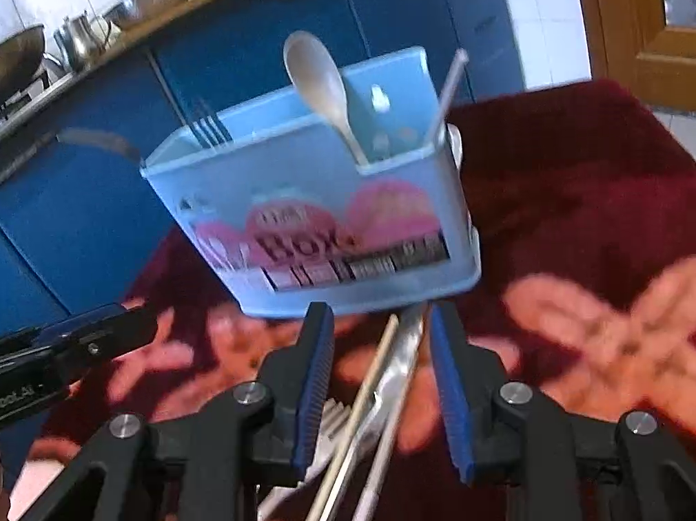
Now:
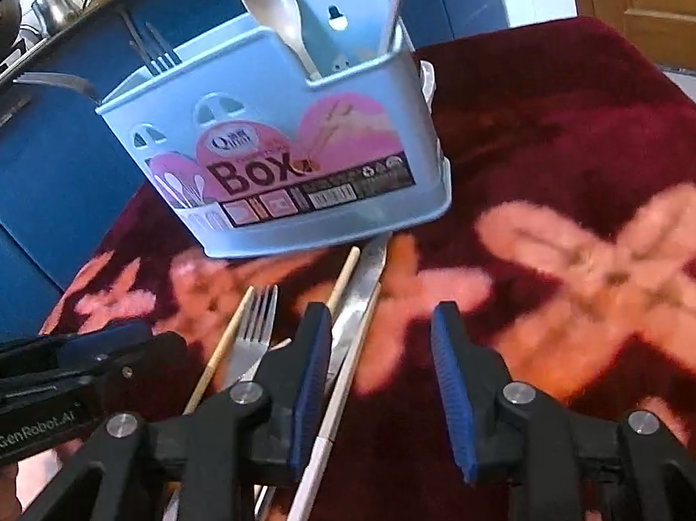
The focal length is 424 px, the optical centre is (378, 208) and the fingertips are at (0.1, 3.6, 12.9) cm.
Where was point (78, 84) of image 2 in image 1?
[121, 146]
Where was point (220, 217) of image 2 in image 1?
[262, 281]
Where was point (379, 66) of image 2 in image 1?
[425, 158]
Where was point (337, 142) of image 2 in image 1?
[381, 222]
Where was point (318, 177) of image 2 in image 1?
[361, 251]
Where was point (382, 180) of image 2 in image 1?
[420, 255]
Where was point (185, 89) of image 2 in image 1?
[236, 166]
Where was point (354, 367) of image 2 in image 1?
[396, 429]
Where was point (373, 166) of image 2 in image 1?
[412, 244]
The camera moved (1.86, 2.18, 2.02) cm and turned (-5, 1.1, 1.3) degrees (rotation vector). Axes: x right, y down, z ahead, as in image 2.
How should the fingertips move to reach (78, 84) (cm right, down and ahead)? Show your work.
Match in image 1: (121, 146)
Lens distortion: too large to triangulate
Depth ≈ 21.2 cm
Right of the camera ≈ -19.1 cm
Down from the camera ≈ -7.9 cm
From the fingertips = (right, down, depth) - fingertips = (-19.1, -7.9, 21.2) - (0.1, 3.6, 12.9) = (-19.2, -11.5, 8.3) cm
Between the fingers? no
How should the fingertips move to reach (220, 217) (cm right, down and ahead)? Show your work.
Match in image 1: (262, 281)
Lens distortion: too large to triangulate
Depth ≈ 26.6 cm
Right of the camera ≈ -10.4 cm
Down from the camera ≈ 0.6 cm
From the fingertips = (right, down, depth) - fingertips = (-10.4, 0.6, 26.6) - (0.1, 3.6, 12.9) = (-10.5, -3.0, 13.7) cm
Between the fingers? no
